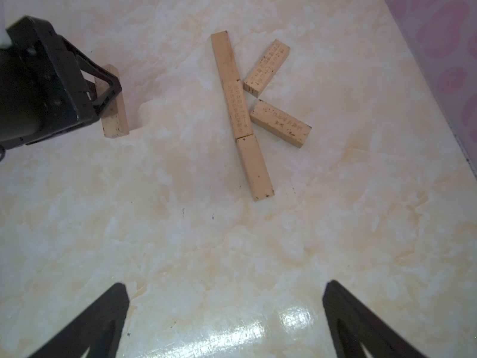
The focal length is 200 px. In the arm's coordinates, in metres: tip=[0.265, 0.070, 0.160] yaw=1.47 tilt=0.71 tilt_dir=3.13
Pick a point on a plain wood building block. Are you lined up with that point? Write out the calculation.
Plain wood building block: at (249, 148)
Spot straight below the gripper: (233, 258)
Offset right in the image ≈ 0.022 m
Offset up in the image ≈ 0.122 m
Image right, in the arm's axes = (cos(yaw), sin(yaw)) = (cos(1.47), sin(1.47)) = (0.101, 0.995)
Image up, in the arm's axes = (-sin(yaw), cos(yaw)) = (-0.995, 0.101)
Move = offset right * image right + offset up * image up = 0.022 * (0.101, 0.995) + 0.122 * (-0.995, 0.101) = (-0.119, 0.034) m
Target = tip + move = (0.265, 0.070) + (-0.119, 0.034) = (0.146, 0.104) m
Distance to move = sqrt((-0.119)^2 + 0.034^2) = 0.124 m
Lined up (within 0.02 m)? 0.124 >= 0.02, so no
